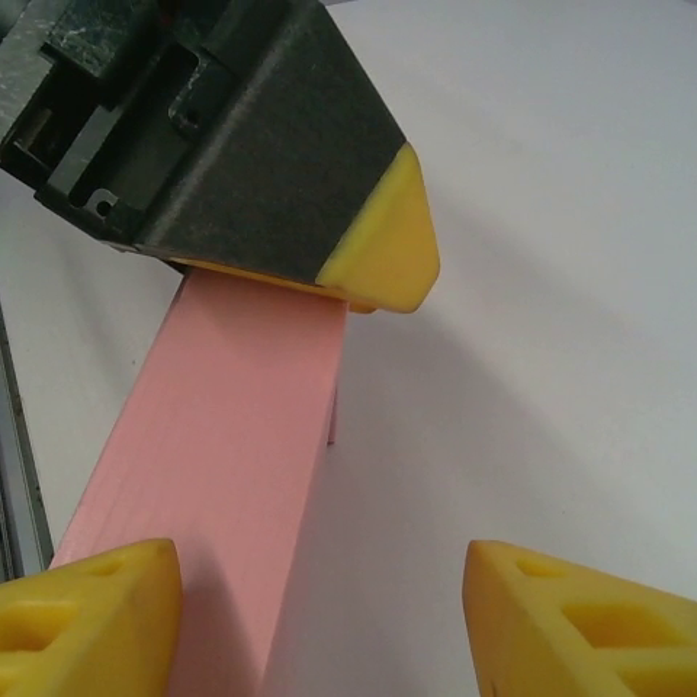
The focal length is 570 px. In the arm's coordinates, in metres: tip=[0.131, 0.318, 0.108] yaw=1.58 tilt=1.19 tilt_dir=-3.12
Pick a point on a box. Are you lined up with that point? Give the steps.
Box: at (233, 450)
Where the gripper would land if lowered straight down: (342, 692)
Gap right in the image ≈ -0.018 m
Gap up in the image ≈ 0.023 m
Image right, in the arm's axes = (cos(yaw), sin(yaw)) = (cos(1.58), sin(1.58)) = (-0.009, 1.000)
Image up, in the arm's axes = (-sin(yaw), cos(yaw)) = (-1.000, -0.009)
Move = gap right × image right + gap up × image up = -0.018 × (-0.009, 1.000) + 0.023 × (-1.000, -0.009) = (-0.023, -0.018) m
Target = tip + move = (0.131, 0.318) + (-0.023, -0.018) = (0.108, 0.300) m
Distance to move = √((-0.023)² + (-0.018)²) = 0.029 m
Lined up (within 0.02 m)? 0.029 ≥ 0.02, so no
